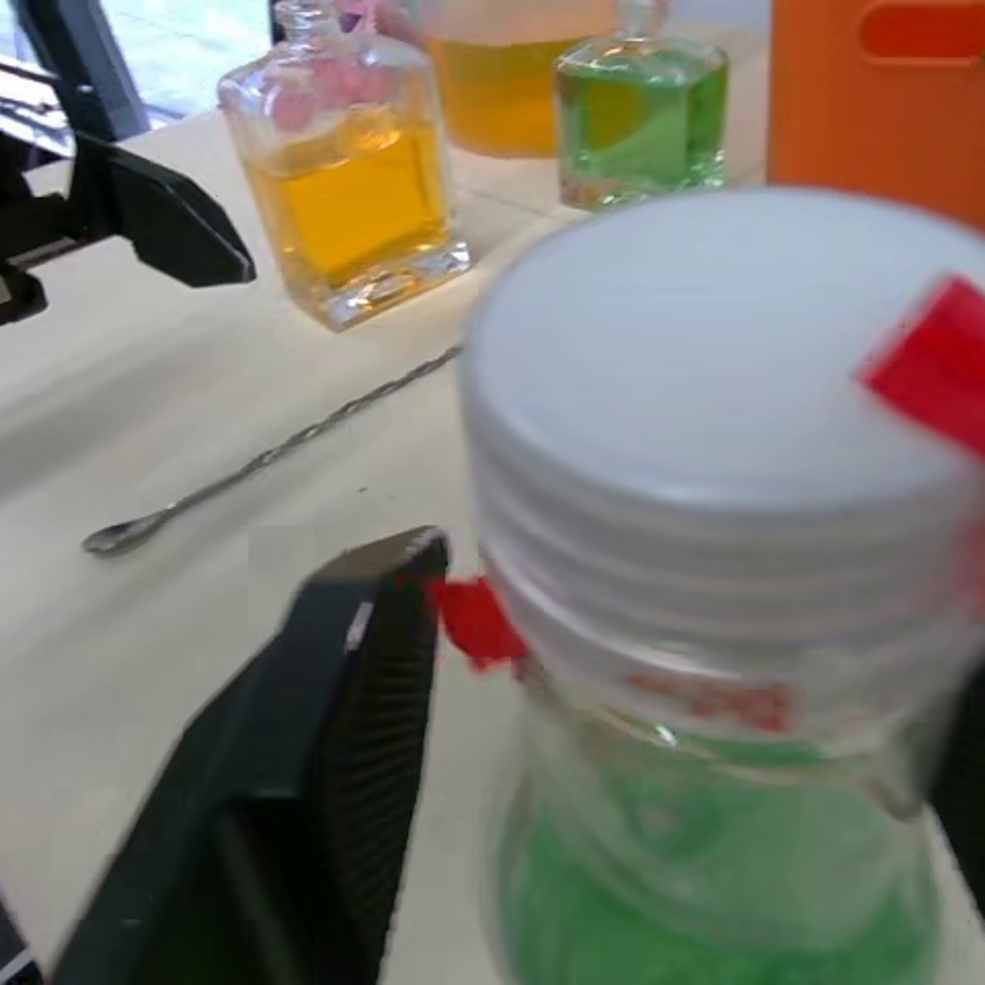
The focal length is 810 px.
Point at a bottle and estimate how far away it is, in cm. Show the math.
Pixel: (333, 113)
Opposite edges: (252, 186), (437, 119)
Apparent size = sqrt((437 - 252)**2 + (186 - 119)**2) = 197 px
Physical size ~ 9.7 cm
Distance from the camera = focal length * physical size / apparent size = 810 * 9.7 / 197 = 39.9 cm
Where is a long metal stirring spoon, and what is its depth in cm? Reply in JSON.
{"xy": [117, 538], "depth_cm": 30.7}
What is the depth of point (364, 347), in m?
0.403
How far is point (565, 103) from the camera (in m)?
0.458
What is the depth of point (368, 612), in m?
0.070
